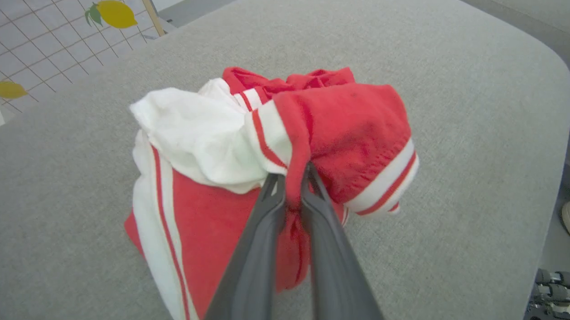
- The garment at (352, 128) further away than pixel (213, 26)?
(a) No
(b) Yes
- a
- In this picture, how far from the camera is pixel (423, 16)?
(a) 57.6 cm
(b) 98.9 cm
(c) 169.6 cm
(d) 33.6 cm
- d
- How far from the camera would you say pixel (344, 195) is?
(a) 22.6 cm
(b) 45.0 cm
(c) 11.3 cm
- c
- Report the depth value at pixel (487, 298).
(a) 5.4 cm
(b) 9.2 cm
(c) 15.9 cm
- c
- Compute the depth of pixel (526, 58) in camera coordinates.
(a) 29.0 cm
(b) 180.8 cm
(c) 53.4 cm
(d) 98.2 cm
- a
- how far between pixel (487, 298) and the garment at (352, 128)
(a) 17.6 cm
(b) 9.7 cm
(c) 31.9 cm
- a
